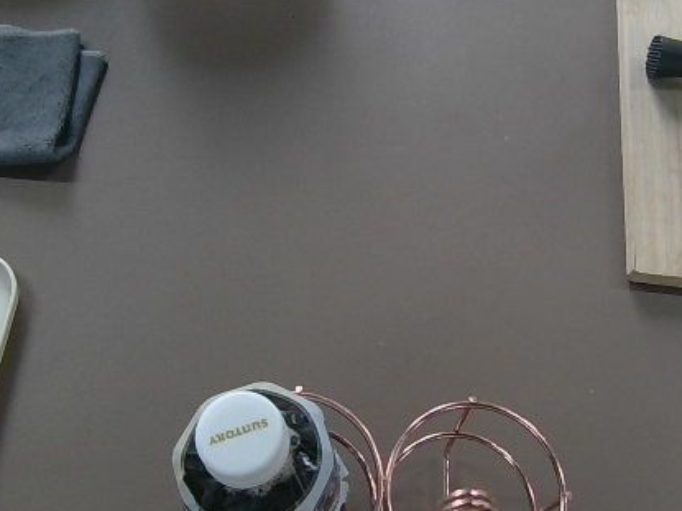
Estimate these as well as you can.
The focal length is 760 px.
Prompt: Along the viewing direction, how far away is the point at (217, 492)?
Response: The camera is 31.3 cm from the point at (217, 492).

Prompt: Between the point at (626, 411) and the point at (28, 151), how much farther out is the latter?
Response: Roughly 7.8 cm.

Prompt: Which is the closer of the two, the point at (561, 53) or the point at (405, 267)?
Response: The point at (405, 267) is closer.

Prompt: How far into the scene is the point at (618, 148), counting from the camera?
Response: Somewhere near 57.5 cm.

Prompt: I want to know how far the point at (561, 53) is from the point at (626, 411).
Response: I get 30.0 cm.

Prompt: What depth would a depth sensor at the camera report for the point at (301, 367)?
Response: About 50.4 cm.

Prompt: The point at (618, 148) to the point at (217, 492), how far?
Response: ~41.2 cm

